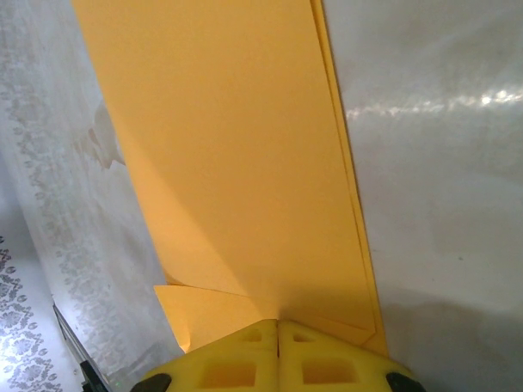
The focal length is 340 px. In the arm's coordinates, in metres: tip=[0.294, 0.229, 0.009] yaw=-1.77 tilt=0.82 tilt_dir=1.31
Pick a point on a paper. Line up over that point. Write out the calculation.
Paper: pixel (220, 90)
Spot straight below the gripper: (281, 334)
Offset right in the image ≈ -0.020 m
Offset up in the image ≈ 0.064 m
Image right, in the arm's axes = (cos(yaw), sin(yaw)) = (cos(-1.77), sin(-1.77)) = (-0.198, -0.980)
Image up, in the arm's axes = (-sin(yaw), cos(yaw)) = (0.980, -0.198)
Move = offset right · image right + offset up · image up = -0.020 · (-0.198, -0.980) + 0.064 · (0.980, -0.198) = (0.067, 0.007) m
New position = tip + move = (0.294, 0.229) + (0.067, 0.007) = (0.361, 0.236) m
Length of the move = √(0.067² + 0.007²) = 0.067 m
Lined up already (within 0.02 m)? 0.067 ≥ 0.02, so no
